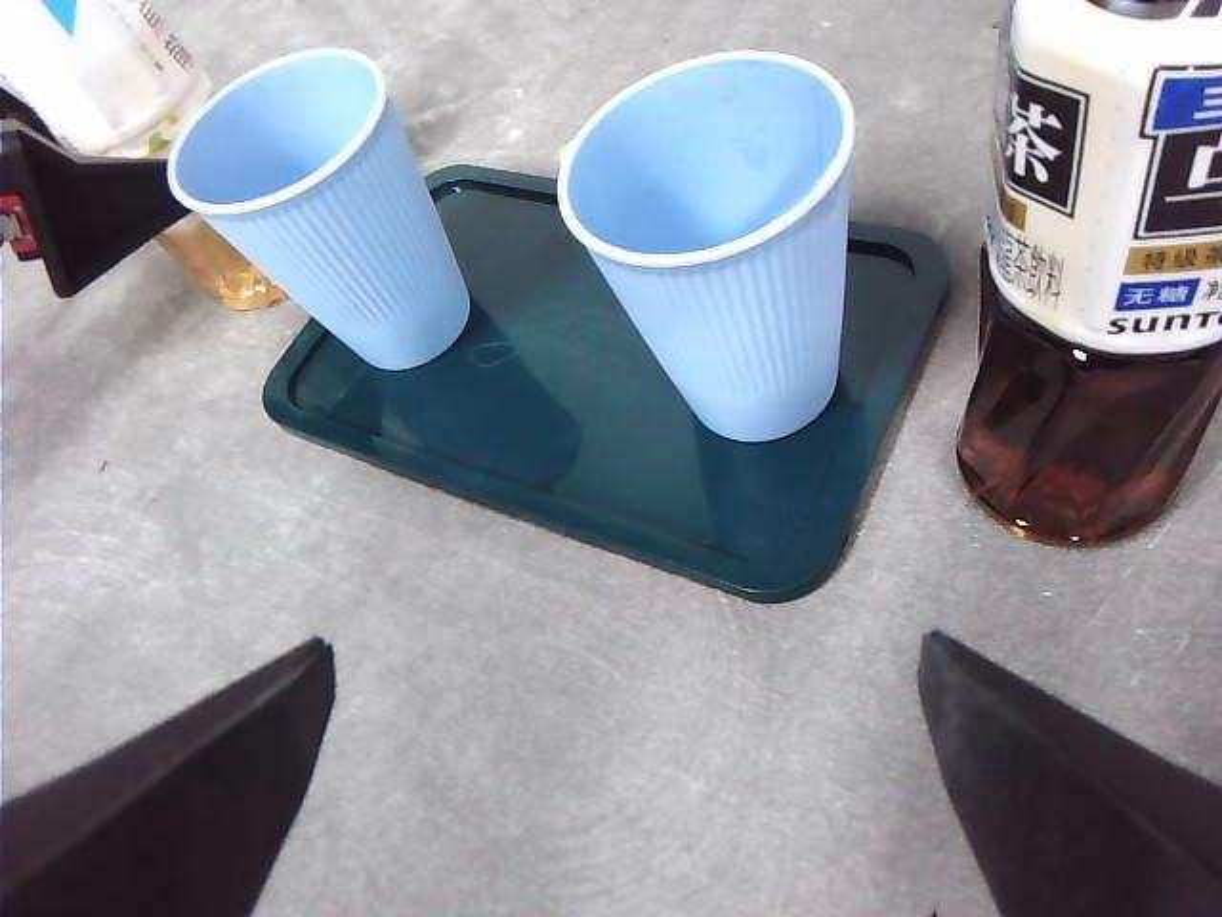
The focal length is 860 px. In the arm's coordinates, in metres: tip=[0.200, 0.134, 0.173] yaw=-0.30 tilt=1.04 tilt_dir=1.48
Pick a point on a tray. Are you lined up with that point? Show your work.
Tray: pixel (545, 419)
Going straight down, the gripper lands at: (807, 873)
Offset right in the picture: about -0.082 m
Offset up in the picture: about 0.167 m
Picture right, in the arm's axes = (cos(yaw), sin(yaw)) = (cos(-0.30), sin(-0.30)) = (0.955, -0.296)
Picture up, in the arm's axes = (-sin(yaw), cos(yaw)) = (0.296, 0.955)
Move = offset right * picture right + offset up * picture up = -0.082 * (0.955, -0.296) + 0.167 * (0.296, 0.955) = (-0.029, 0.184) m
Goal = tip + move = (0.200, 0.134) + (-0.029, 0.184) = (0.171, 0.318) m
Length of the move = sqrt((-0.029)^2 + 0.184^2) = 0.186 m
Lined up (within 0.02 m)? 0.186 >= 0.02, so no
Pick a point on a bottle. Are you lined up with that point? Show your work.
Bottle: pixel (1096, 390)
Going straight down, the gripper lands at: (807, 873)
Offset right in the picture: about 0.091 m
Offset up in the picture: about 0.084 m
Picture right, in the arm's axes = (cos(yaw), sin(yaw)) = (cos(-0.30), sin(-0.30)) = (0.955, -0.296)
Picture up, in the arm's axes = (-sin(yaw), cos(yaw)) = (0.296, 0.955)
Move = offset right * picture right + offset up * picture up = 0.091 * (0.955, -0.296) + 0.084 * (0.296, 0.955) = (0.112, 0.053) m
Goal = tip + move = (0.200, 0.134) + (0.112, 0.053) = (0.312, 0.187) m
Length of the move = sqrt(0.112^2 + 0.053^2) = 0.124 m
Lined up (within 0.02 m)? 0.124 >= 0.02, so no
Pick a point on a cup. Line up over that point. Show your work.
Cup: pixel (294, 161)
Going straight down, the gripper lands at: (807, 873)
Offset right in the picture: about -0.158 m
Offset up in the picture: about 0.251 m
Picture right, in the arm's axes = (cos(yaw), sin(yaw)) = (cos(-0.30), sin(-0.30)) = (0.955, -0.296)
Picture up, in the arm's axes = (-sin(yaw), cos(yaw)) = (0.296, 0.955)
Move = offset right * picture right + offset up * picture up = -0.158 * (0.955, -0.296) + 0.251 * (0.296, 0.955) = (-0.077, 0.286) m
Goal = tip + move = (0.200, 0.134) + (-0.077, 0.286) = (0.123, 0.420) m
Length of the move = sqrt((-0.077)^2 + 0.286^2) = 0.296 m
Already lined up (within 0.02 m)? 0.296 >= 0.02, so no
